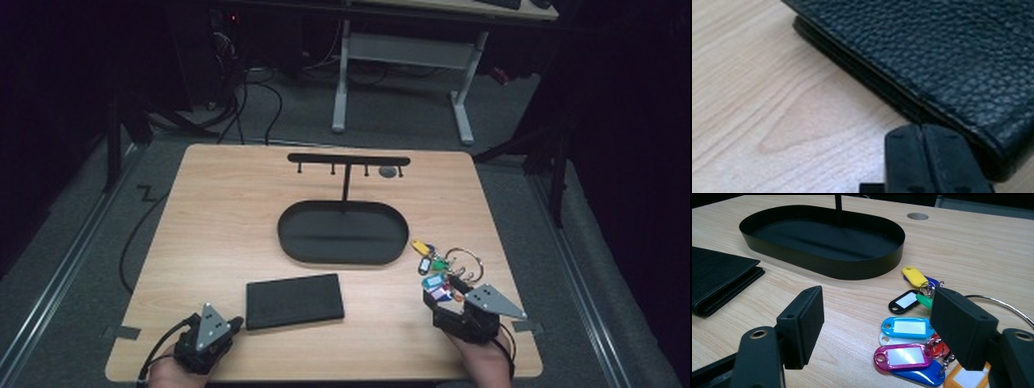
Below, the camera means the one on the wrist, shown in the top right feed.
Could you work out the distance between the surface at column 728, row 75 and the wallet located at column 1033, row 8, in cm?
10.1
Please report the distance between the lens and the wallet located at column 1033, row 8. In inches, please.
4.4
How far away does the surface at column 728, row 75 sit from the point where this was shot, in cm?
15.1
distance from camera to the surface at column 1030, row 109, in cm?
9.3
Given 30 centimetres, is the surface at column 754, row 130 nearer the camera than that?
Yep.
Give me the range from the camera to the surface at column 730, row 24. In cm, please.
16.7
